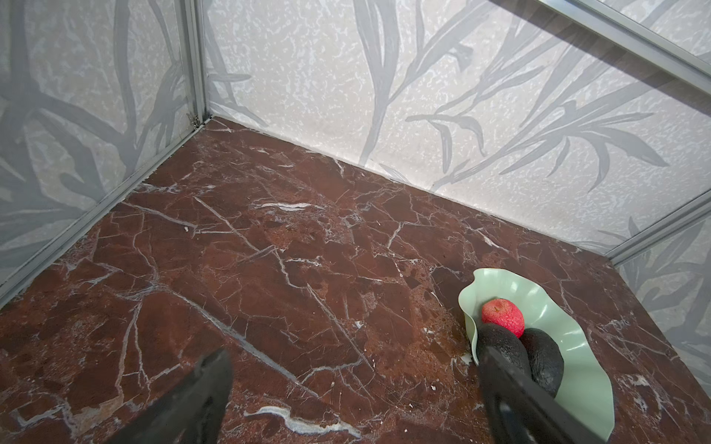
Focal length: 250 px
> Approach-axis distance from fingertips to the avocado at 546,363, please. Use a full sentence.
Looking down the gripper's axis, the fingertips are behind the avocado at 546,363 by 16.5 centimeters.
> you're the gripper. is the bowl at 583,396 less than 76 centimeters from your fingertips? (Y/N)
Y
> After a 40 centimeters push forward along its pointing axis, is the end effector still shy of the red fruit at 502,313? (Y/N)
N
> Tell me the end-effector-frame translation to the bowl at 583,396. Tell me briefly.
Go 32.5 centimeters right, 27.5 centimeters down and 14.3 centimeters forward.
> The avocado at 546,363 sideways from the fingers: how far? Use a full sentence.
I need to move sideways to line up with the avocado at 546,363, and the move is 27.4 centimeters right.
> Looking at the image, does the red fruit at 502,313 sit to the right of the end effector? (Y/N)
Y
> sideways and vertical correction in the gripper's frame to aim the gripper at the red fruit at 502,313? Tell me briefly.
Go 23.2 centimeters right and 20.3 centimeters down.
